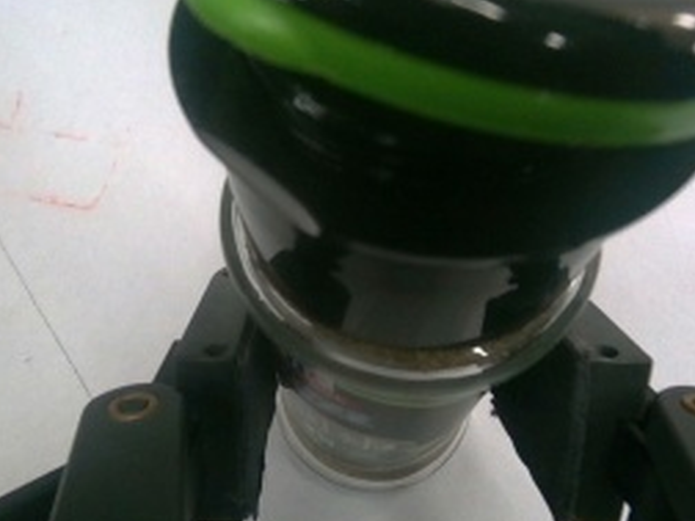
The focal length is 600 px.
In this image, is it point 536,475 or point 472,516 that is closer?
point 536,475

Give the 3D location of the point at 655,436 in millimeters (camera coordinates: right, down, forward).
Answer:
(34, 20, 67)

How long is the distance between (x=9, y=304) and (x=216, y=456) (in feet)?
0.331

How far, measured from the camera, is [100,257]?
0.500 feet

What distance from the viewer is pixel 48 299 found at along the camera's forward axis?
0.480 ft

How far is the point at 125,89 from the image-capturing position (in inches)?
7.13

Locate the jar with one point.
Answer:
(409,219)

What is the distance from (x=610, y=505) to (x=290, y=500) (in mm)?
70

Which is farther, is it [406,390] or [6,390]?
[6,390]

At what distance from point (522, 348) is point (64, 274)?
4.89 inches

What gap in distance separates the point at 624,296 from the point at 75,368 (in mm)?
134

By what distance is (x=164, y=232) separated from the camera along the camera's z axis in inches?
6.16

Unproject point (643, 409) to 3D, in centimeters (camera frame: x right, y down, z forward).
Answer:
(3.6, 1.8, 7.3)

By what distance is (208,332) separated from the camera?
7.7cm

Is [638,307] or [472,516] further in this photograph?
[638,307]

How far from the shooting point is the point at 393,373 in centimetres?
6.2

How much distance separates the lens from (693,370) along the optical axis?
0.465 ft

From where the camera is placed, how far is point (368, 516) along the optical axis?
124mm
